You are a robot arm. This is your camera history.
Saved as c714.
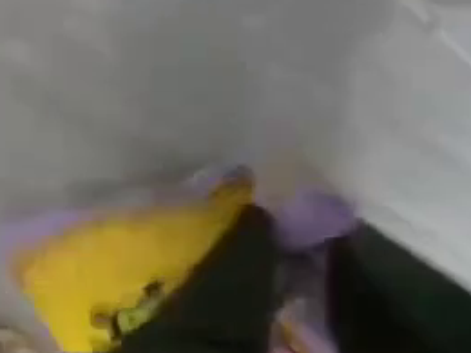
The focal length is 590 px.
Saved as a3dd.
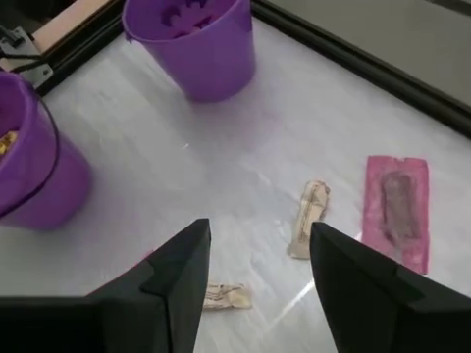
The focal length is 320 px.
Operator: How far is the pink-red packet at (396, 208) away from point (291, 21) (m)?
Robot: 0.284 metres
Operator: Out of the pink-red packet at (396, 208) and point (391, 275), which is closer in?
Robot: point (391, 275)
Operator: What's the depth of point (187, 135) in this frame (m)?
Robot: 0.406 metres
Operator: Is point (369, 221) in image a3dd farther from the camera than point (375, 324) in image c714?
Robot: yep
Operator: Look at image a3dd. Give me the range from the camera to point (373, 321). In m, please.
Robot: 0.068 metres
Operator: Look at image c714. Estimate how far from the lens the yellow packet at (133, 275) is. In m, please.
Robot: 0.116 metres
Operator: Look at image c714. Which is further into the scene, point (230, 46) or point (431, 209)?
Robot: point (431, 209)
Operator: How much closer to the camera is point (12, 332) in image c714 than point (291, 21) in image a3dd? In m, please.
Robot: 0.296 metres
